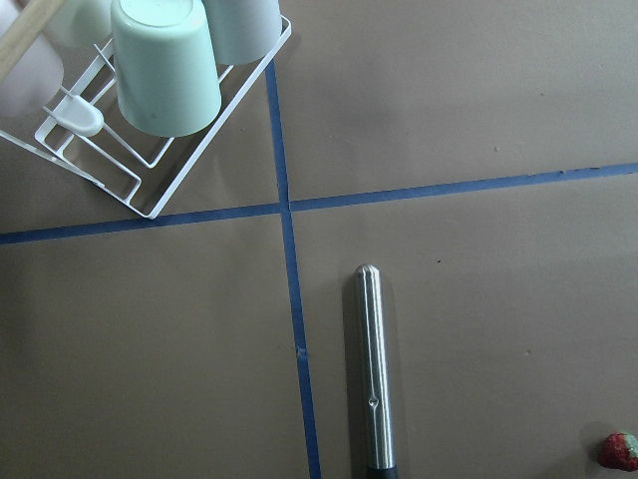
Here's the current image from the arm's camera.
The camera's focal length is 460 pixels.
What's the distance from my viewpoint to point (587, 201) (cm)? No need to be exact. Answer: The depth is 44 centimeters.
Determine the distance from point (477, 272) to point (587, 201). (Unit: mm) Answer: Looks like 127 millimeters.
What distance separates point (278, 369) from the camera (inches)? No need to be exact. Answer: It's about 16 inches away.
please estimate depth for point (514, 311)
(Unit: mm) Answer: I'd say 425 millimeters.
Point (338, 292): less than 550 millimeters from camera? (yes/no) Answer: yes
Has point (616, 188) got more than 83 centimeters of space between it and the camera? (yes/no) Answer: no
